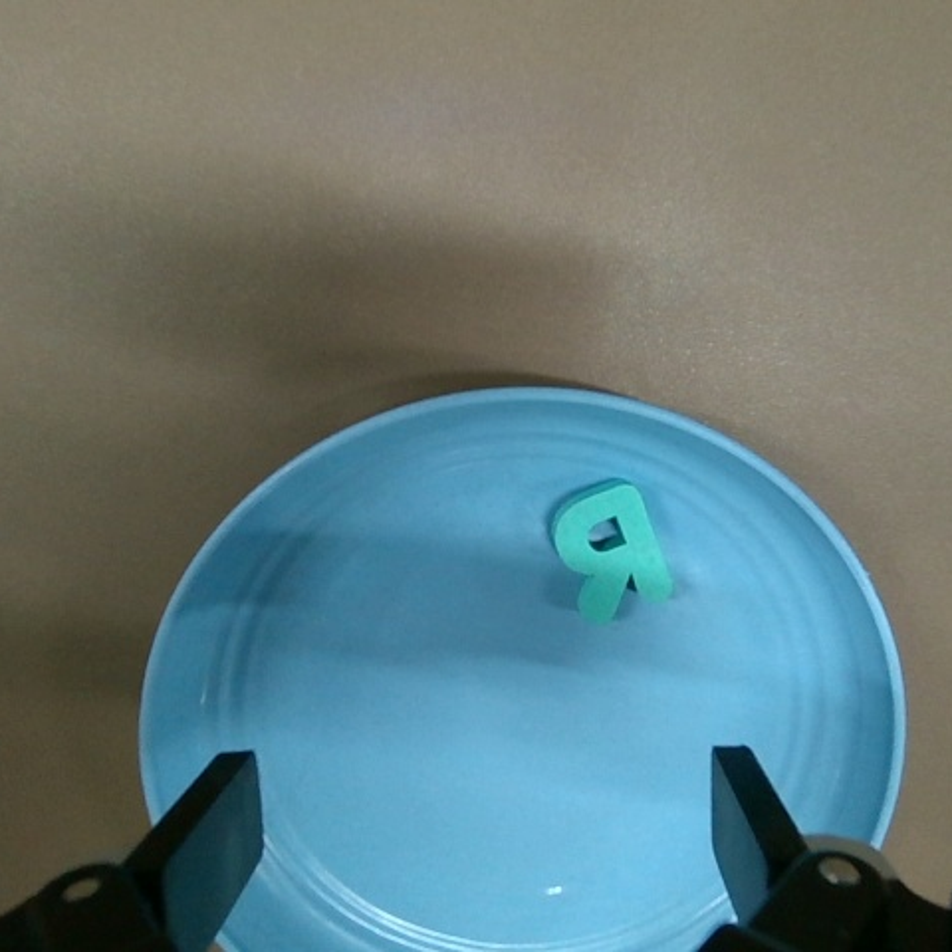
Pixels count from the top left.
How far do I shift left or right to line up with the blue plate at (486,758) (m)? Answer in a sentence.
The left-right offset of the blue plate at (486,758) with respect to the end effector is 0.003 m left.

Going 0.022 m along the direction the fingers point: short of the blue plate at (486,758) still? Yes or no?
yes

